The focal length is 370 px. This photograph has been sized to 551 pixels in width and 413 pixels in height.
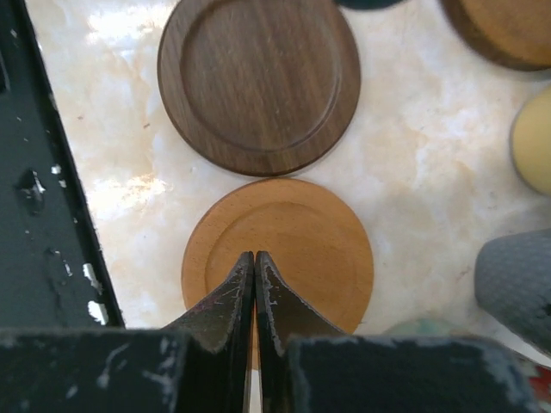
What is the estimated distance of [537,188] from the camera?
0.616 ft

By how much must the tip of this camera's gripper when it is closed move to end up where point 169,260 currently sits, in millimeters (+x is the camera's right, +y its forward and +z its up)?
(-40, 17, -3)

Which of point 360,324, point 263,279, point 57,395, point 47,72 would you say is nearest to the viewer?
point 57,395

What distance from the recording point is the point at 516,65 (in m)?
0.188

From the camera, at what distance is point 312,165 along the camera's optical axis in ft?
0.577

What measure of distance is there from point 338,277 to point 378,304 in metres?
0.029

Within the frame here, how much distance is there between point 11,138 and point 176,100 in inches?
2.73

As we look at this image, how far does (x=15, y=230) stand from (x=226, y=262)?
0.295 ft

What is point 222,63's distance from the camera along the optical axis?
0.519 feet

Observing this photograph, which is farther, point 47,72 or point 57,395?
point 47,72

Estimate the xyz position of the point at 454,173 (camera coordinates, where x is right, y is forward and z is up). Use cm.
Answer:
(9.0, 19.0, 1.7)

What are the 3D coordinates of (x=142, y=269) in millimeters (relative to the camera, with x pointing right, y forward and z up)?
(-59, 164, -28)

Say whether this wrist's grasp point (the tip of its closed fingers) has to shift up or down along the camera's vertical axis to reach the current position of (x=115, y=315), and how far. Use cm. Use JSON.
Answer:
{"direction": "down", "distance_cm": 2.7}

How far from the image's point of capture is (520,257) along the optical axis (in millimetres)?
166

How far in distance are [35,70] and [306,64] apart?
0.375 ft

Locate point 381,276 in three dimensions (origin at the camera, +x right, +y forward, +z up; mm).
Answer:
(53, 187, -35)

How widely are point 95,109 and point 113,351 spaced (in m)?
0.148

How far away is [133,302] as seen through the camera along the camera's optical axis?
0.539 ft

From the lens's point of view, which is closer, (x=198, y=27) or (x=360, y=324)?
(x=198, y=27)

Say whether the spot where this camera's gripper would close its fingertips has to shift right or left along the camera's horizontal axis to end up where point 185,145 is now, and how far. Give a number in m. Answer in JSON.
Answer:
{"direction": "left", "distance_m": 0.032}

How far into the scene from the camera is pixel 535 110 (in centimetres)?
18.2

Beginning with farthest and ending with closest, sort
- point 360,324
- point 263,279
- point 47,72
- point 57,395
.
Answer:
point 360,324
point 47,72
point 263,279
point 57,395

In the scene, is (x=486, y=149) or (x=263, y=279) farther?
(x=486, y=149)

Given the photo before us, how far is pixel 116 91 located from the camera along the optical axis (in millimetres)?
156

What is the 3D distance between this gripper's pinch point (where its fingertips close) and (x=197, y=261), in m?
0.031

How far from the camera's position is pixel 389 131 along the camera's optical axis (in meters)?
0.182

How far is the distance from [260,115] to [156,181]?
0.054 m
